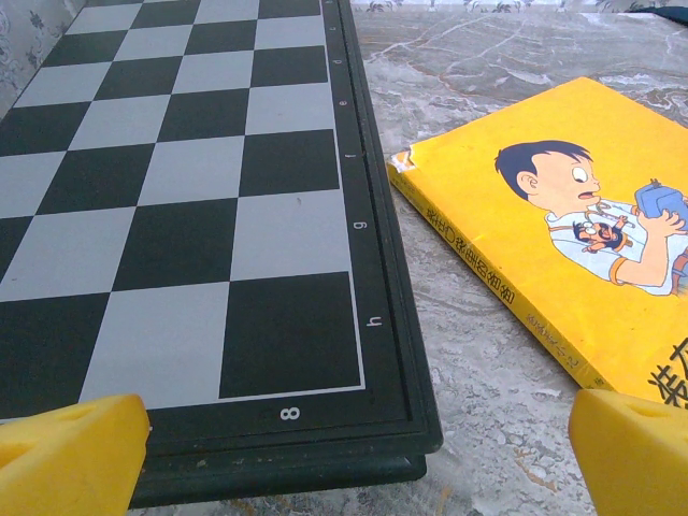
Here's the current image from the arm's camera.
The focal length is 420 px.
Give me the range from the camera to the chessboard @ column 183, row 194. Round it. 6 in.
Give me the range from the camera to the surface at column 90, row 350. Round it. 5 in.
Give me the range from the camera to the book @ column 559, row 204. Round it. 7 in.
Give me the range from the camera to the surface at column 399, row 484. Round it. 5 in.
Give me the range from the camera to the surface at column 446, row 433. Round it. 6 in.
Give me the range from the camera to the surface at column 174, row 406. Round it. 5 in.
